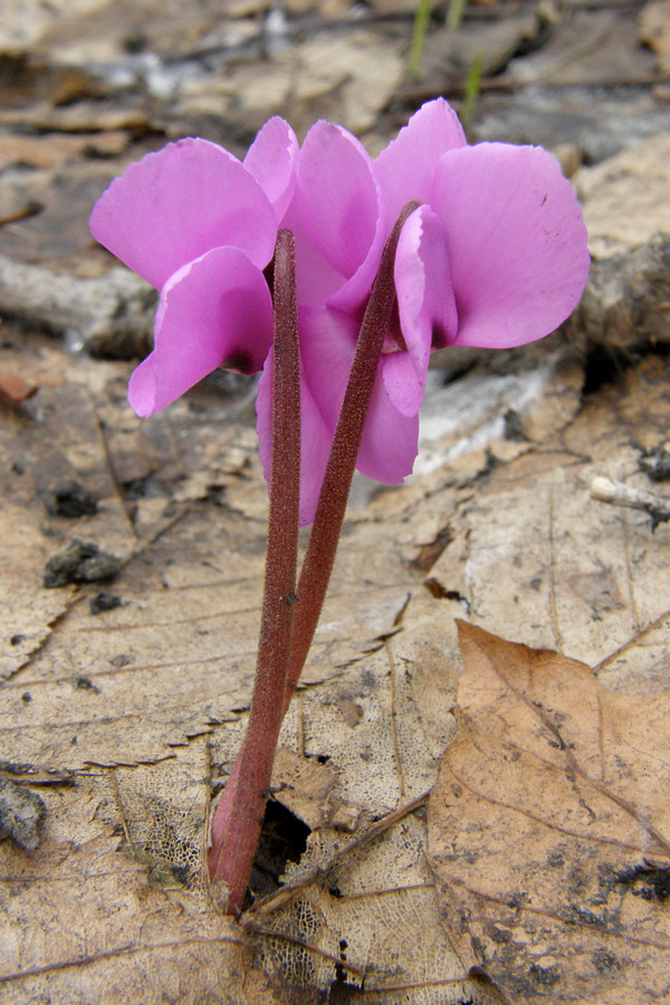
The scene depth at the ground debris @ (79, 565) is 12.4 cm.
The pink petal @ (420, 308) has a depth from the camera of 8.7 cm.
The distance separating the flower stem @ (275, 604) and the small twig @ (325, 870) is roughly 2.1 cm.
